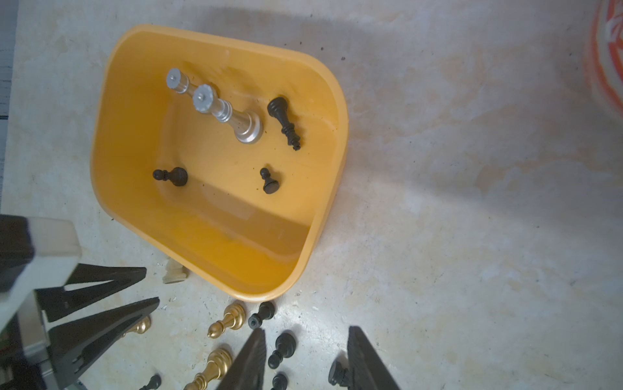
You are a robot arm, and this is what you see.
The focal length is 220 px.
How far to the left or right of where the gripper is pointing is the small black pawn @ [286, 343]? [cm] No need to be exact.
About 2 centimetres to the left, I think.

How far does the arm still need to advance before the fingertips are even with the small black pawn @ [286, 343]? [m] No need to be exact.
About 0.07 metres along the axis.

